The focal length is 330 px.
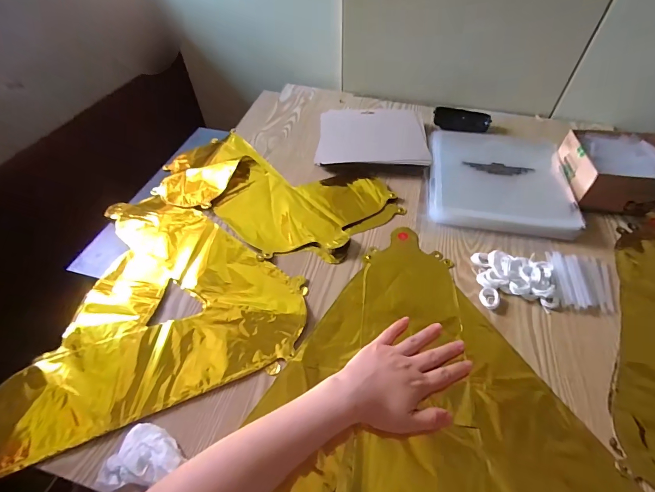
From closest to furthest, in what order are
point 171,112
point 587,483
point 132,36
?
point 587,483 → point 132,36 → point 171,112

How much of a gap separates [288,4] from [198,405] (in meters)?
1.113

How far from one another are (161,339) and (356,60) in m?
0.685

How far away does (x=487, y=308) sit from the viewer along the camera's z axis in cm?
42.8

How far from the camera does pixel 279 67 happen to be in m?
1.088

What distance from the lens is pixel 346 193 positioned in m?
0.569

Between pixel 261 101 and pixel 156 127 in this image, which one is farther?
pixel 156 127

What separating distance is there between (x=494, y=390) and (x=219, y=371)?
1.016ft

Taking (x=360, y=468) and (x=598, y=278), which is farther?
(x=598, y=278)

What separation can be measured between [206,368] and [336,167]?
1.321 feet

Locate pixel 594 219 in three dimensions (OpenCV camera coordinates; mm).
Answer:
(426, -43, 529)

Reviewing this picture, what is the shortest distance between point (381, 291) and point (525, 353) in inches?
7.19

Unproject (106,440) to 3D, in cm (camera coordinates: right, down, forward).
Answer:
(-23.0, 20.2, 34.5)

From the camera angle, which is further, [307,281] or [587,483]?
[307,281]

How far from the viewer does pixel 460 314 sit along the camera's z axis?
423 millimetres

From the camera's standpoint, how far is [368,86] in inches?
30.52

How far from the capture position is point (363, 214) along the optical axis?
0.539 m

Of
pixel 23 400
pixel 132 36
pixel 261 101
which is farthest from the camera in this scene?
pixel 132 36

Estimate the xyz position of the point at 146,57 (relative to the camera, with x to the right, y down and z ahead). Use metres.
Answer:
(-0.632, -0.659, 1.160)

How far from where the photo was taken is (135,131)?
1.106 m

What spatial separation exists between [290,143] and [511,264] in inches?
17.89

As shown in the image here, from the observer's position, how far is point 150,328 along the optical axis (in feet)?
1.360

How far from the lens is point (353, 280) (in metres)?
0.463
